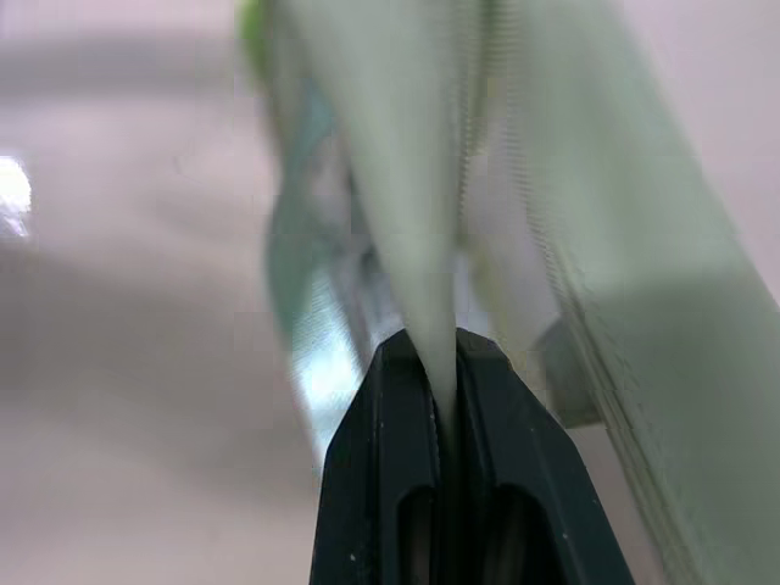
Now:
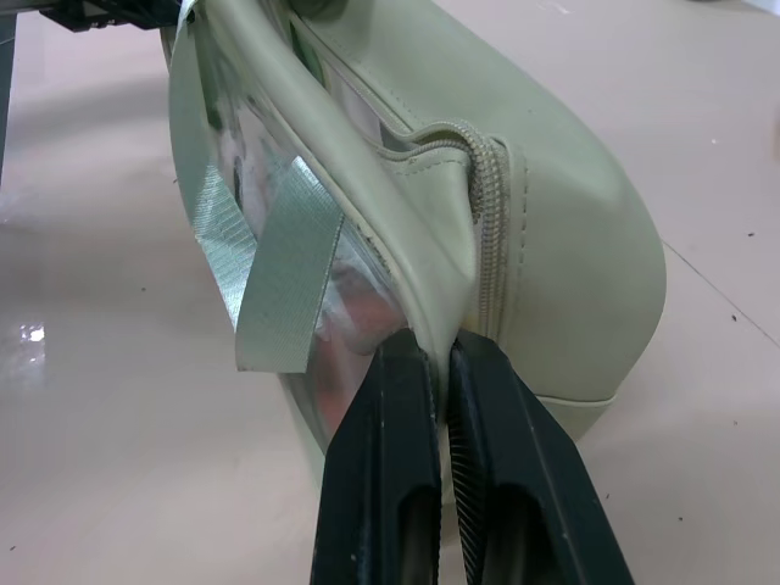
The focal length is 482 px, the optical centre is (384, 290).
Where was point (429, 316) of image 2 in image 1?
moved
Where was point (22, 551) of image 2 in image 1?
out of view
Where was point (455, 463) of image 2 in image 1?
on the gripper
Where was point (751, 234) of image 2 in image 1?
out of view
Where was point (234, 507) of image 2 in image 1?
out of view
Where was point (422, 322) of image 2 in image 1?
moved
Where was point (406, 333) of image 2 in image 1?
on the gripper
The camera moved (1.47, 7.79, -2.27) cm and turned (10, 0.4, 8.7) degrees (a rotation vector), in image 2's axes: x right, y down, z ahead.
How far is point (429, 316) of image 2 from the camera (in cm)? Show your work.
Match in image 1: it moved, so can't triangulate
Depth ~ 8.1 cm
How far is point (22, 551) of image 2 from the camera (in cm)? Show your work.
Match in image 1: out of view, so can't triangulate
Depth ~ 18.9 cm
